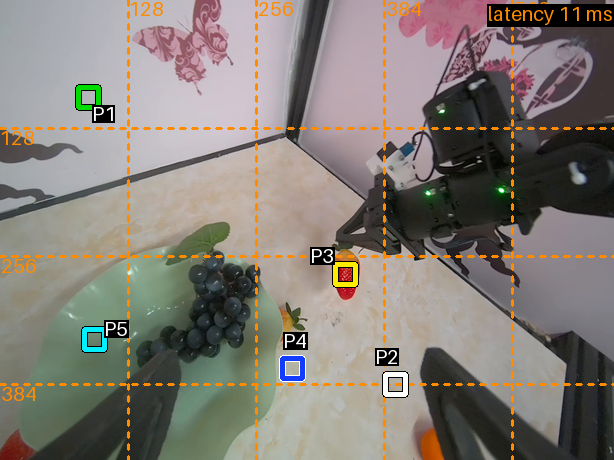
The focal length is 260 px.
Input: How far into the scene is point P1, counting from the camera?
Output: Approx. 39.1 centimeters
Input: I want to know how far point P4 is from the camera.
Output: Approx. 33.3 centimeters
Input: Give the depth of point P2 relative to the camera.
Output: Approx. 35.3 centimeters
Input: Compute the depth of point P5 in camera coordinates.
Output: Approx. 27.1 centimeters
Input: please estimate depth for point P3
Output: Approx. 33.4 centimeters
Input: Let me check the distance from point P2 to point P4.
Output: Approx. 13.9 centimeters
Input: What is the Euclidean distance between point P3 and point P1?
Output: Approx. 47.3 centimeters
